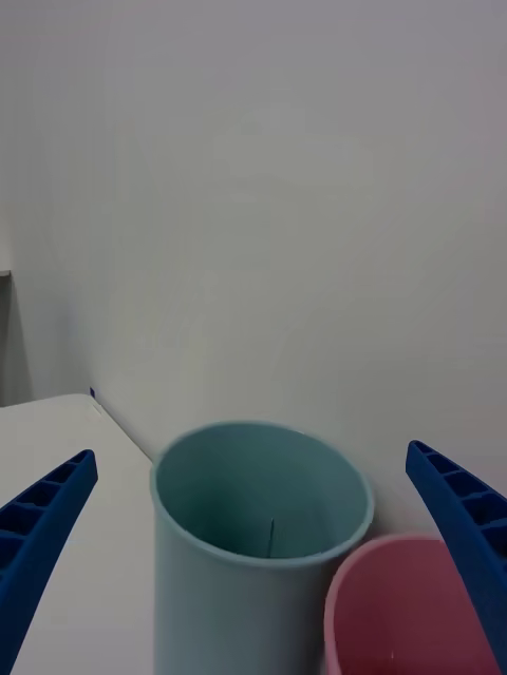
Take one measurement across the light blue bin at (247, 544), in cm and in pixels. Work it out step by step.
Physical size ≈ 12.9 cm
Edges: (156, 548), (350, 548)
Apparent size = 350 − 156 = 194 px
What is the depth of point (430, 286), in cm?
28.7
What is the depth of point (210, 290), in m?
0.490
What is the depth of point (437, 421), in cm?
29.5
